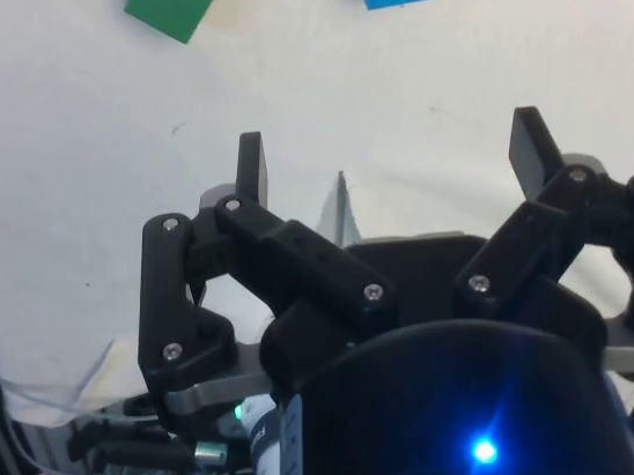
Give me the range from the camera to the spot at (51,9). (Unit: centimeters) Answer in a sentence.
The range from the camera to the spot at (51,9) is 53.6 centimeters.
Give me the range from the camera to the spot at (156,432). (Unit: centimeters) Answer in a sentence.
The range from the camera to the spot at (156,432) is 92.5 centimeters.
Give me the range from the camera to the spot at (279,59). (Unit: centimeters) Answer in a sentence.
The range from the camera to the spot at (279,59) is 58.0 centimeters.
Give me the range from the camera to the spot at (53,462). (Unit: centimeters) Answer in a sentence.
The range from the camera to the spot at (53,462) is 97.3 centimeters.
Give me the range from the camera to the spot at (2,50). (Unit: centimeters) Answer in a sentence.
The range from the camera to the spot at (2,50) is 55.2 centimeters.
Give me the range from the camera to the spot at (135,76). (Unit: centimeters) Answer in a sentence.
The range from the camera to the spot at (135,76) is 57.8 centimeters.
